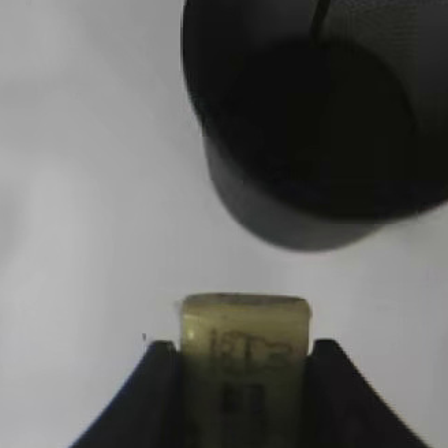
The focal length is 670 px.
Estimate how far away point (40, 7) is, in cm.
25.6
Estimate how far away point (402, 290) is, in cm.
24.6
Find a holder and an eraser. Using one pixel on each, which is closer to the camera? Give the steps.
Holder: at (361, 68), depth ≈ 24.4 cm
Eraser: at (243, 398), depth ≈ 10.7 cm
Comparison: 10.7 < 24.4
Closer to the camera: eraser
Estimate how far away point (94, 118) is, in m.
0.252
